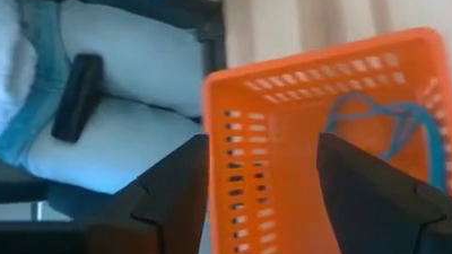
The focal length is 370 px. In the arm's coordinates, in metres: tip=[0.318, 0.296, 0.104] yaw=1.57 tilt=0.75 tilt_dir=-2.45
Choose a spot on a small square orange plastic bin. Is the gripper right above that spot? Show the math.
Small square orange plastic bin: at (341, 105)
Spot straight below the gripper: (353, 152)
Error right in the picture ≈ -0.004 m
Error up in the picture ≈ 0.027 m
Picture right, in the arm's axes = (cos(yaw), sin(yaw)) = (cos(1.57), sin(1.57)) = (0.001, 1.000)
Picture up, in the arm's axes = (-sin(yaw), cos(yaw)) = (-1.000, 0.001)
Move = error right × picture right + error up × picture up = -0.004 × (0.001, 1.000) + 0.027 × (-1.000, 0.001) = (-0.027, -0.004) m
Goal = tip + move = (0.318, 0.296) + (-0.027, -0.004) = (0.291, 0.292) m
Length of the move = √((-0.027)² + (-0.004)²) = 0.027 m
Lined up (within 0.02 m)? 0.027 ≥ 0.02, so no
